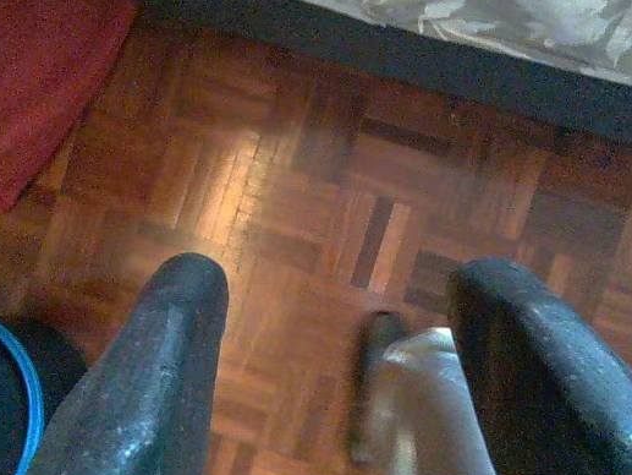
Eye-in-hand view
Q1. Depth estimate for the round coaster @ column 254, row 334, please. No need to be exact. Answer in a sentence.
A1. There isn't a round coaster in this view.

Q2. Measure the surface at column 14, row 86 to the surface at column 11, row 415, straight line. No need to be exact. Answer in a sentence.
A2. I'd say 14 in.

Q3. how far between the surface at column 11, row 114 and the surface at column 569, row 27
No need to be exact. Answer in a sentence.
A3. They're about 23 in apart.

